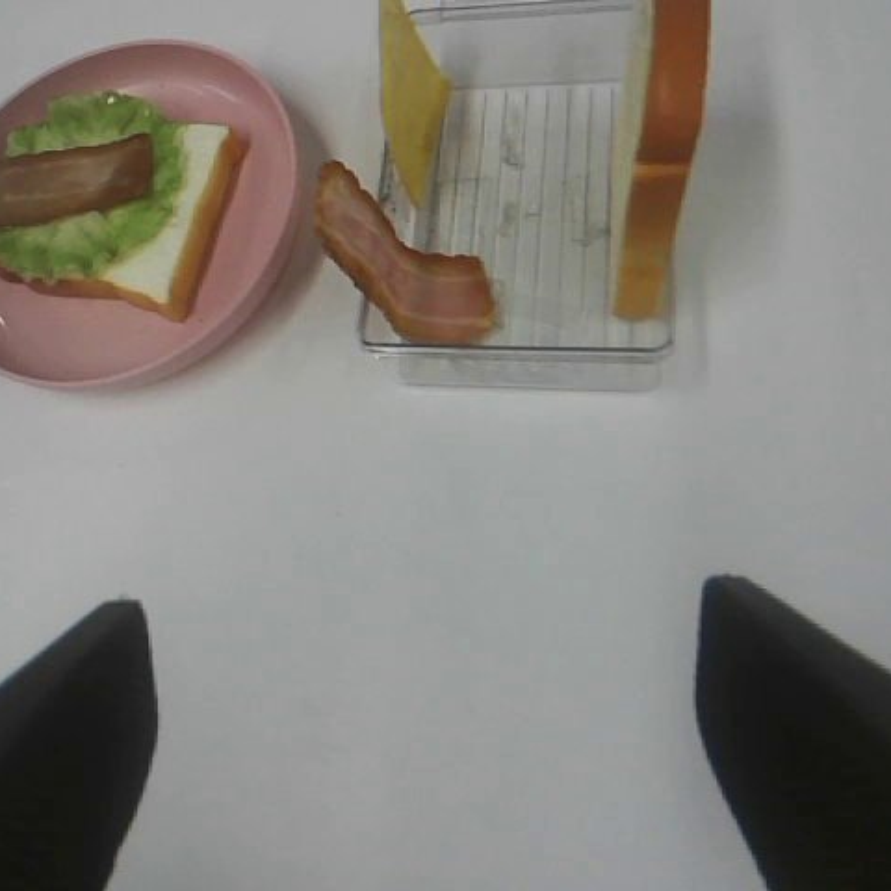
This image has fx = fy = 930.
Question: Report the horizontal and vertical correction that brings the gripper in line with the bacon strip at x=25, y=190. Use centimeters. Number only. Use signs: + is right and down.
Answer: [-19.4, -0.6]

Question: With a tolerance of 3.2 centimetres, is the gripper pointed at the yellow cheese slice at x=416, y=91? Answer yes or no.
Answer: no

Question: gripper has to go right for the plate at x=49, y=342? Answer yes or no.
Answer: no

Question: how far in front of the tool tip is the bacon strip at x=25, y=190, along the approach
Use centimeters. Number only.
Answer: 40.3

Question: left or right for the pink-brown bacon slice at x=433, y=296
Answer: right

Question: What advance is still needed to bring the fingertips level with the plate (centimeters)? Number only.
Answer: 36.7

